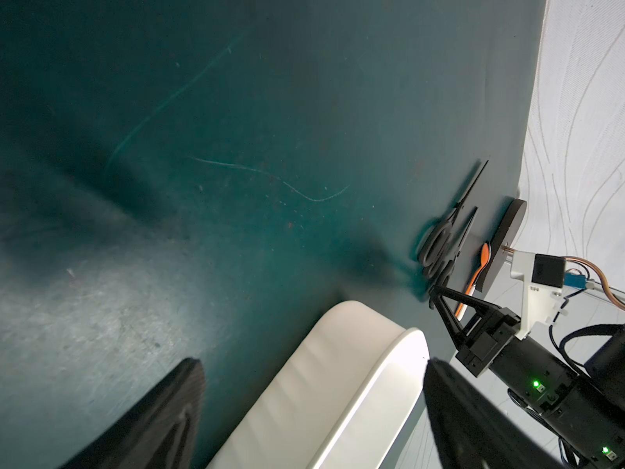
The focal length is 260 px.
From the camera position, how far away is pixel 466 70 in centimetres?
24.5

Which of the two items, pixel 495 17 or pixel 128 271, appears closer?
pixel 128 271

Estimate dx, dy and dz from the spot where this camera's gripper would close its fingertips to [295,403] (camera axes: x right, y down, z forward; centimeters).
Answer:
(-1.3, 6.0, 8.7)

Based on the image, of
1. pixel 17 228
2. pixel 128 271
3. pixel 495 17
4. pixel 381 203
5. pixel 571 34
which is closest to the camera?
pixel 17 228

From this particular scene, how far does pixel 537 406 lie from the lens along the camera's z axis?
0.842ft

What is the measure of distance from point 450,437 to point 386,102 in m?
0.179

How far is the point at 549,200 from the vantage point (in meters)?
0.585

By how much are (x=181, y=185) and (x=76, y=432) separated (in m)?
0.115

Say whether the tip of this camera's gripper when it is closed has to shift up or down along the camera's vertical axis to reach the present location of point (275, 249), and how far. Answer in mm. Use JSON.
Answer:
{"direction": "up", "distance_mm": 40}

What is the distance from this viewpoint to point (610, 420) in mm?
230

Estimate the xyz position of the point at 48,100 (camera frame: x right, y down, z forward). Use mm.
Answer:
(-81, -38, 80)

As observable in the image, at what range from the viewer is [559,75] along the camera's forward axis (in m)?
0.389

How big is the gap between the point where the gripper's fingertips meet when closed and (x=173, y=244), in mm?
82

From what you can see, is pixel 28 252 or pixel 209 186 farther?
pixel 209 186

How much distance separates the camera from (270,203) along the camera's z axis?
0.486 ft

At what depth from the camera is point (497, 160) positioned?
0.406 meters

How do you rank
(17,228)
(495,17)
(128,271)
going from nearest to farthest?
(17,228) < (128,271) < (495,17)

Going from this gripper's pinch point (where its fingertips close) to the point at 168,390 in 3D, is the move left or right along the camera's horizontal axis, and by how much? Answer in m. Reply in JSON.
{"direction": "left", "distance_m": 0.045}

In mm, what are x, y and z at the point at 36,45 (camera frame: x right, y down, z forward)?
(-79, -51, 75)

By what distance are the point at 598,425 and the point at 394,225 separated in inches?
9.53

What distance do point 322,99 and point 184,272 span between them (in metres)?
0.113

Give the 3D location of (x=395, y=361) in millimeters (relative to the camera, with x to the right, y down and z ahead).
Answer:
(83, 118, 262)

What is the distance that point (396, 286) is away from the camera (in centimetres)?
30.7

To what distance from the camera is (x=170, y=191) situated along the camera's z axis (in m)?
0.112

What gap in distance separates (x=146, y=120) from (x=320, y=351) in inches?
6.84

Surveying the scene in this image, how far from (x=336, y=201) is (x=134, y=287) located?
125mm

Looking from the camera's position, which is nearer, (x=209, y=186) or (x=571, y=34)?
(x=209, y=186)
